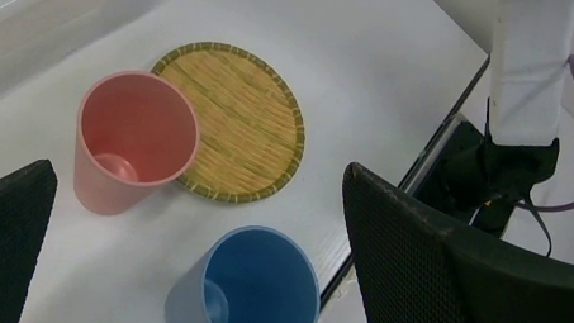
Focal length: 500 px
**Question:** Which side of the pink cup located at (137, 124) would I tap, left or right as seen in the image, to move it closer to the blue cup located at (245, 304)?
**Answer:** left

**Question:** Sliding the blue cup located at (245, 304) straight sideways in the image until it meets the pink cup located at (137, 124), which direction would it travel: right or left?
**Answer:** left

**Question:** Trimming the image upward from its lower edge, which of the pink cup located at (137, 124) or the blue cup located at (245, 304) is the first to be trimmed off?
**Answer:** the blue cup

